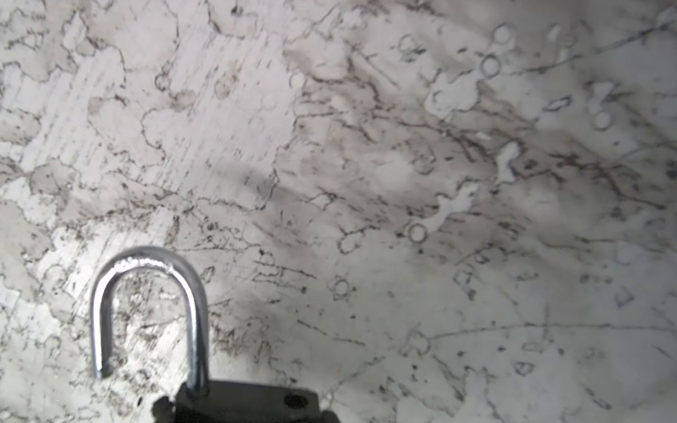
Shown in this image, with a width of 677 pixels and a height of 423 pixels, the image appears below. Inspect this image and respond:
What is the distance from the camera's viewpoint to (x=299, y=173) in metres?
0.118

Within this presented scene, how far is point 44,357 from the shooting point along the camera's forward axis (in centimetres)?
11.5

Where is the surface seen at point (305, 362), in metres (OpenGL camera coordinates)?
(-0.011, -0.043, -0.125)

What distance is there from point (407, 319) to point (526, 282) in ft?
0.114

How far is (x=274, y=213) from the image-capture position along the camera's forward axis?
11.9 cm

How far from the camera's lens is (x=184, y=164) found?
114mm

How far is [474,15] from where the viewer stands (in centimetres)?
11.9

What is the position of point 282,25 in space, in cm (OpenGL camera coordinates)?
(-1.7, 5.0, -11.3)

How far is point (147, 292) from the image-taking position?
0.383ft

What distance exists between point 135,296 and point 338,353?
0.065 m

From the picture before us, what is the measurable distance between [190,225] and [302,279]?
0.037m

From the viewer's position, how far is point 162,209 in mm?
115

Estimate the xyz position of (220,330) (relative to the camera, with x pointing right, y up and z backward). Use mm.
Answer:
(-37, -34, -121)

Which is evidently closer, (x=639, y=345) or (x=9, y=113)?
(x=9, y=113)

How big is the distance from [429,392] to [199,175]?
92mm

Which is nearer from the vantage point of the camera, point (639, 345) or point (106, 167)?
point (106, 167)

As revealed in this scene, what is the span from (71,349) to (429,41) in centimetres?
13.9

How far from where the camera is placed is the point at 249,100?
114 millimetres

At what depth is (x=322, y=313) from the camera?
12.4cm

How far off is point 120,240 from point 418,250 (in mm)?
90
